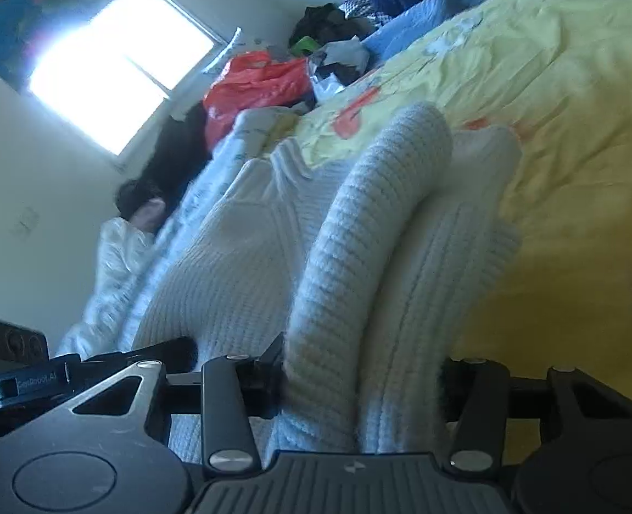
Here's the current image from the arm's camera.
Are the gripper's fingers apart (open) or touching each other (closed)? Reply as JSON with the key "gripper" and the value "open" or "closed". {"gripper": "open"}
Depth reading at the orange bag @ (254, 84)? 40 inches.
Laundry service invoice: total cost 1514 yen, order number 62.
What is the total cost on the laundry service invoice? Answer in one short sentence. The total cost is 1514 yen.
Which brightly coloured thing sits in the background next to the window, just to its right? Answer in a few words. A red plastic bag
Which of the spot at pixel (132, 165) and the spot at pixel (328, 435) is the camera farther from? The spot at pixel (132, 165).
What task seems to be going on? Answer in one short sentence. The gripper seems to be folding or handling a white knitted sweater.
